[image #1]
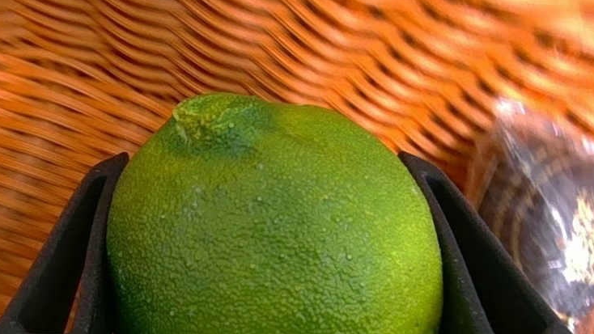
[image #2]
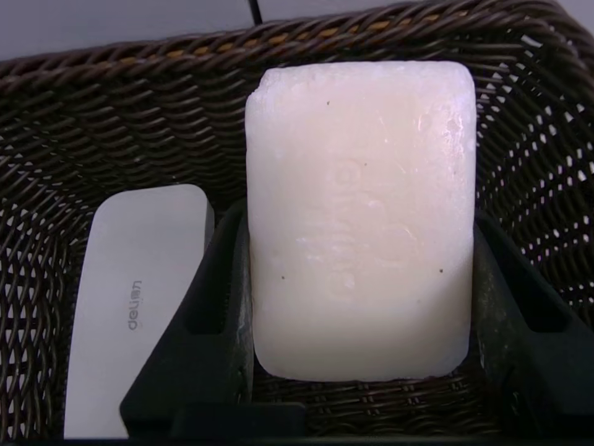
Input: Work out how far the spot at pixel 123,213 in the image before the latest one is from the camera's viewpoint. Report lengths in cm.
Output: approximately 9.3 cm
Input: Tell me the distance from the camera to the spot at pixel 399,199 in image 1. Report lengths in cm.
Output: approximately 9.5 cm
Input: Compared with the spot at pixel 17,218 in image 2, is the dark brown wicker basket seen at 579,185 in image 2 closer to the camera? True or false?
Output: true
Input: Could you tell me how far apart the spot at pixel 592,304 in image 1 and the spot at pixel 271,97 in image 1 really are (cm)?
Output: approximately 9.3 cm
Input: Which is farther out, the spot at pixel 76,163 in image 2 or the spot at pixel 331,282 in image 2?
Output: the spot at pixel 76,163 in image 2
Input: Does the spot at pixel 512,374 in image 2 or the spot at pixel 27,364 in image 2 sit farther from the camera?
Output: the spot at pixel 27,364 in image 2
